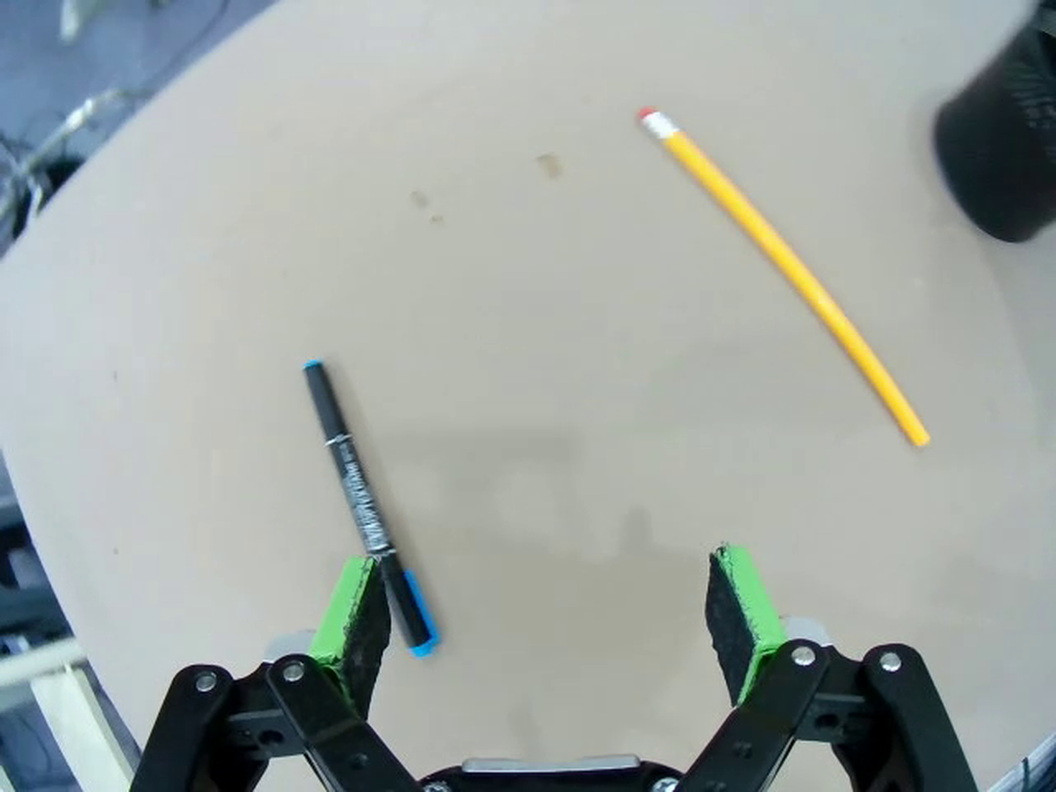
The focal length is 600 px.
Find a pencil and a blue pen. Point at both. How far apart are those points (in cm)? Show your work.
Pencil: pixel (787, 268), depth ≈ 22.5 cm
Blue pen: pixel (360, 504), depth ≈ 23.6 cm
Difference across the image ≈ 20.0 cm
Depth difference = 23.6 − 22.5 = 1.1 cm
Total distance = √(difference across the image² + depth difference²) = √(20.0² + 1.1²) = 20.0 cm
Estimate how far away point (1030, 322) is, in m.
0.21
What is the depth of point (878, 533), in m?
0.22
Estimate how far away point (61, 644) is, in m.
0.84
